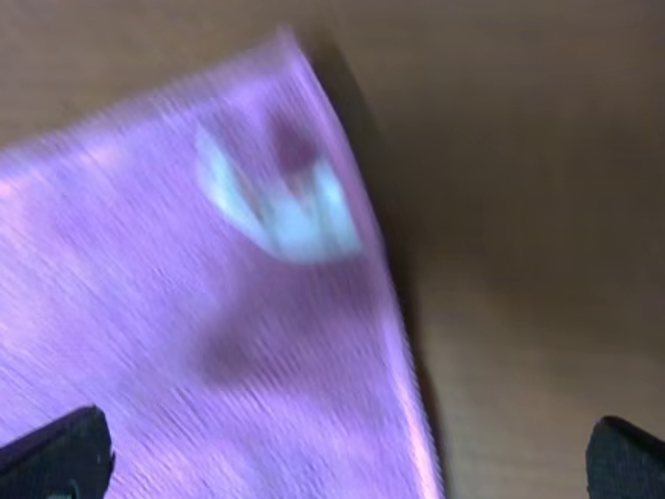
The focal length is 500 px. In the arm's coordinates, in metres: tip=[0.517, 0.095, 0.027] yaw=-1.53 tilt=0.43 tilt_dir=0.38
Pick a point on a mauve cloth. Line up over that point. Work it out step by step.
Mauve cloth: pixel (69, 289)
Where the gripper would land: (360, 412)
Error right in the image ≈ -0.082 m
Error up in the image ≈ 0.029 m
Image right, in the arm's axes = (cos(yaw), sin(yaw)) = (cos(-1.53), sin(-1.53)) = (0.041, -0.999)
Image up, in the arm's axes = (-sin(yaw), cos(yaw)) = (0.999, 0.041)
Move = error right × image right + error up × image up = -0.082 × (0.041, -0.999) + 0.029 × (0.999, 0.041) = (0.026, 0.083) m
Target = tip + move = (0.517, 0.095) + (0.026, 0.083) = (0.543, 0.178) m
Length of the move = √(0.026² + 0.083²) = 0.087 m
Already lined up (within 0.02 m)? 0.087 ≥ 0.02, so no
